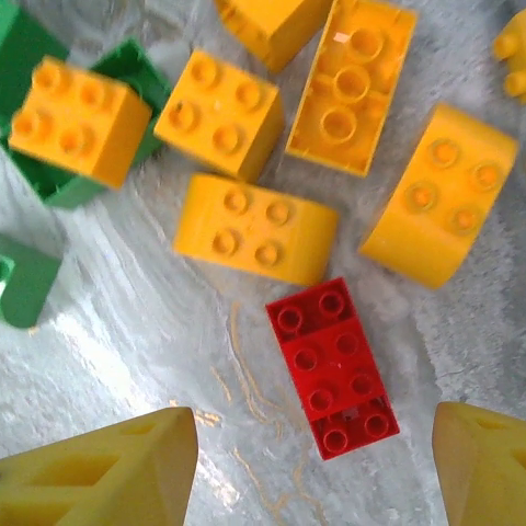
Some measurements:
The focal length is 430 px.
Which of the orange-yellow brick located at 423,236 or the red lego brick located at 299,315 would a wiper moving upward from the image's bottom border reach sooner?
the red lego brick
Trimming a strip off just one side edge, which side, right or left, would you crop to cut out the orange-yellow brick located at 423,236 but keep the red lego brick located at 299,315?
right
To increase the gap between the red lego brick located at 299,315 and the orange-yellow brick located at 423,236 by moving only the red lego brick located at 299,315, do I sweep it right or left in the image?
left
